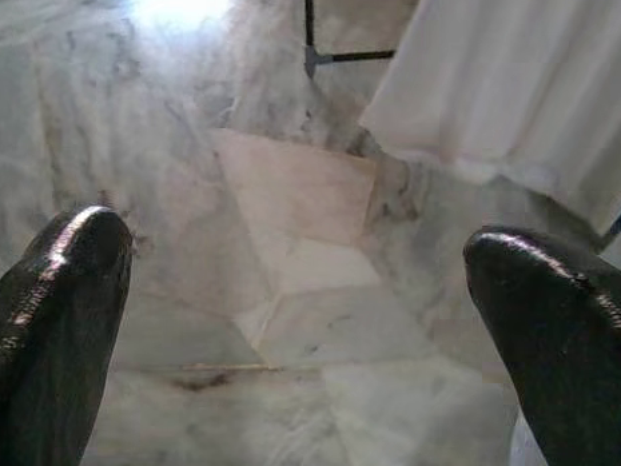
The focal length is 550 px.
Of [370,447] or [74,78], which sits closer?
[370,447]

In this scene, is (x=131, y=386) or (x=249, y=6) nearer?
(x=131, y=386)

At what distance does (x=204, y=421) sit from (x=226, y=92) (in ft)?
2.182

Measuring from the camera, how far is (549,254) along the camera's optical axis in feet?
0.285

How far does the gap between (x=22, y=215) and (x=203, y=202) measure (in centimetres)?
30.9

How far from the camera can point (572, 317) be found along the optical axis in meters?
0.077

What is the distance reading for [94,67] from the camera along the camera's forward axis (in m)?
1.122

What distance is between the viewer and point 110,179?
3.075 ft

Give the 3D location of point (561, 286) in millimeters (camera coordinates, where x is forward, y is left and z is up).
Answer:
(80, -36, -8)

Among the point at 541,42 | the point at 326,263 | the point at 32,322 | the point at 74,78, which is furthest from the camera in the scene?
the point at 74,78

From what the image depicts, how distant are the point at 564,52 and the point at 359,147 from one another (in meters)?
0.403

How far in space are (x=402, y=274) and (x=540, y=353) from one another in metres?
0.796

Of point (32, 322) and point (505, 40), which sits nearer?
point (32, 322)

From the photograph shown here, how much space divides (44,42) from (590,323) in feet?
4.425

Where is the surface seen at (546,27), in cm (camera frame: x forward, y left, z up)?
(69.3, -30.1, 26.3)

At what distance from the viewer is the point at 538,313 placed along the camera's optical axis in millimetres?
84

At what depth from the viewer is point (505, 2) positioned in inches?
27.29

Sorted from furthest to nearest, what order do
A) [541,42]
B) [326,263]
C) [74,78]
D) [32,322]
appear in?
1. [74,78]
2. [326,263]
3. [541,42]
4. [32,322]

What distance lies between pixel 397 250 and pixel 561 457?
2.696 feet

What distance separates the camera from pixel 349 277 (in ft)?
2.817

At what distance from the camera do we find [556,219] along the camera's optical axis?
0.951 metres

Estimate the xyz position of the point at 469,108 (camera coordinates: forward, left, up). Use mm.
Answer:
(804, -234, 185)

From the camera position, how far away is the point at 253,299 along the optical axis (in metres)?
0.824
